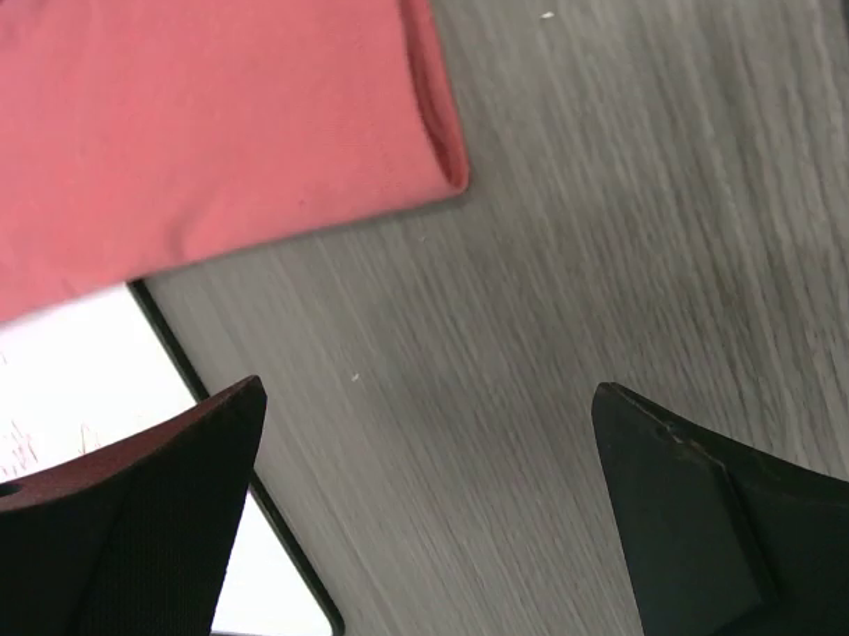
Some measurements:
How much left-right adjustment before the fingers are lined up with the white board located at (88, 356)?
My estimate is 19.6cm left.
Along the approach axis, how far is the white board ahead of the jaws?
Something like 9.9cm.
